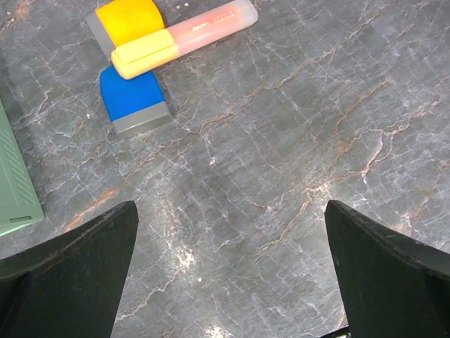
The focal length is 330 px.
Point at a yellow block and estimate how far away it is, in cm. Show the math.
Position in the image: (130, 15)
Opposite edges: (105, 27), (156, 6)
Apparent size = √((156 - 105)² + (27 - 6)²) = 55 px
Actual size ≈ 4.2 cm
Depth = focal length × actual size / apparent size = 330 × 4.2 / 55 = 25.2 cm
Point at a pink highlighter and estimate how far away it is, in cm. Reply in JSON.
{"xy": [197, 28], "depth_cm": 24.3}
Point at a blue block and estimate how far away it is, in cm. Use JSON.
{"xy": [132, 96], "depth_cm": 24.1}
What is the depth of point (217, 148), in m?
0.263
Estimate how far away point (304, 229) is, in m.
0.261
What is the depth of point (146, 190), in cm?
26.0
